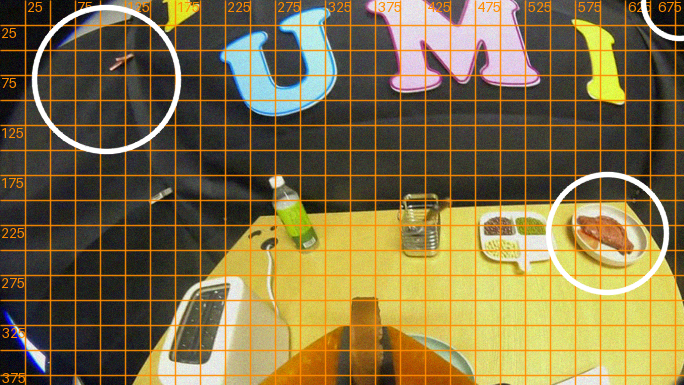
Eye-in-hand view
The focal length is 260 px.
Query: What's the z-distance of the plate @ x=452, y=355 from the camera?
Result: 25.6 centimetres
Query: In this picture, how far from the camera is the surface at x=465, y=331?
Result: 30.1 centimetres
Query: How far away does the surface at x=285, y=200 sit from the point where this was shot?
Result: 56.5 centimetres
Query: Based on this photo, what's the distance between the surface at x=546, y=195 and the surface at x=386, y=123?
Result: 47.7 centimetres
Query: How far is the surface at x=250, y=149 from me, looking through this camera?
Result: 75.4 centimetres
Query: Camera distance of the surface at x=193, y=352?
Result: 20.9 centimetres
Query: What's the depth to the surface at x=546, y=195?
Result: 53.7 centimetres
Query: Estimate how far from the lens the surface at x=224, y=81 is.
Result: 64.6 centimetres
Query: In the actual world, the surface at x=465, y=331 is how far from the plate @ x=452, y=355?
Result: 6.1 centimetres
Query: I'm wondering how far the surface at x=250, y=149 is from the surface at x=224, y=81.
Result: 26.4 centimetres
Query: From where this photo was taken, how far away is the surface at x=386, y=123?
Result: 59.6 centimetres
